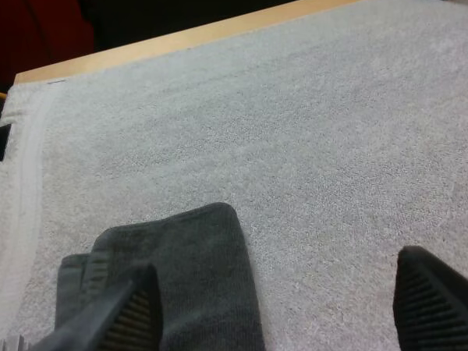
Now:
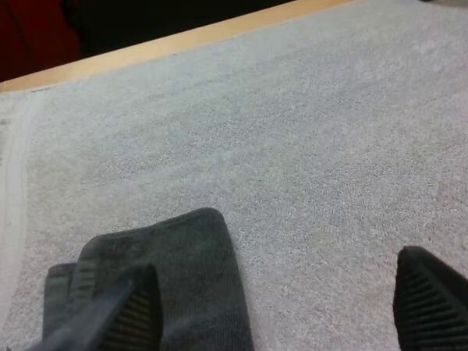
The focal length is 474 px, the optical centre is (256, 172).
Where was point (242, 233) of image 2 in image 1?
[254, 229]
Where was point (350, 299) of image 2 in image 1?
[362, 297]
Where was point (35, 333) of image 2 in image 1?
[47, 322]
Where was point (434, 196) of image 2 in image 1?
[450, 197]
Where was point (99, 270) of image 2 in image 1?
[112, 261]
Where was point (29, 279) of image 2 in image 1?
[42, 269]
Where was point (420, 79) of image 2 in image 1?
[436, 78]
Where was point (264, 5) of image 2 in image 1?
[279, 0]
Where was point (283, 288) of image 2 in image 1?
[294, 284]
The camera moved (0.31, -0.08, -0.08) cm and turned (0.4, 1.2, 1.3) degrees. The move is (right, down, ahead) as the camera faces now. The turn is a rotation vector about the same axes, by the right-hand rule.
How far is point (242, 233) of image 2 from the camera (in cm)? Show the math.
Match in image 1: (254, 229)
Lens distortion: small
With the camera's turn undone = (254, 229) rotated by (-0.4, -1.2, -1.3) degrees = (245, 233)
Disparity in x = 245 − 242 = 3 px, too small to triangulate
Depth ≈ 39.9 cm
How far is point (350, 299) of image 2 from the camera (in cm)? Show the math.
Match in image 1: (362, 297)
Lens distortion: small
With the camera's turn undone = (362, 297) rotated by (-0.4, -1.2, -1.3) degrees = (355, 298)
Disparity in x = 355 − 350 = 5 px, too small to triangulate
Depth ≈ 34.3 cm
